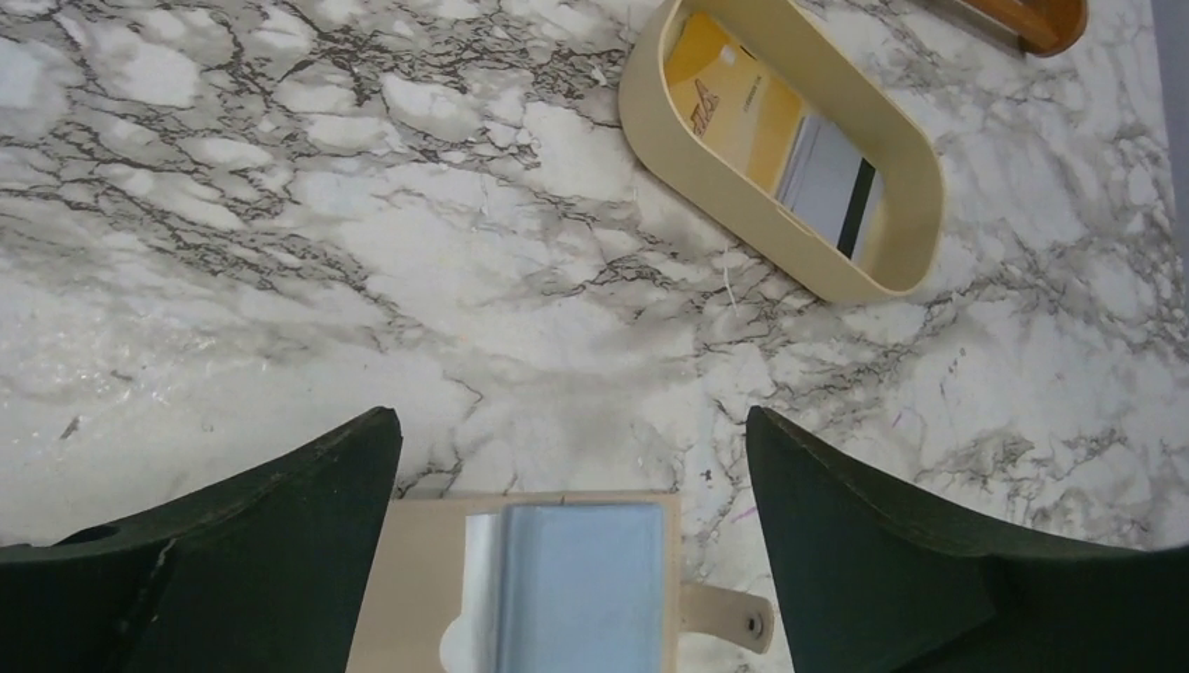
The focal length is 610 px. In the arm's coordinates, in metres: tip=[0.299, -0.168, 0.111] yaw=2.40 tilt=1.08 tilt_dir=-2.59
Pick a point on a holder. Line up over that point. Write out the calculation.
Holder: at (813, 240)
Going straight down, the gripper lands at: (462, 425)
Offset right in the image ≈ 0.151 m
Offset up in the image ≈ 0.085 m
Image right, in the arm's axes = (cos(yaw), sin(yaw)) = (cos(2.40), sin(2.40)) = (-0.737, 0.675)
Image up, in the arm's axes = (-sin(yaw), cos(yaw)) = (-0.675, -0.737)
Move = offset right × image right + offset up × image up = 0.151 × (-0.737, 0.675) + 0.085 × (-0.675, -0.737) = (-0.169, 0.039) m
Goal = tip + move = (0.299, -0.168) + (-0.169, 0.039) = (0.130, -0.129) m
Distance to move = √((-0.169)² + 0.039²) = 0.173 m
Lined up before moving (within 0.02 m)? 0.173 ≥ 0.02, so no
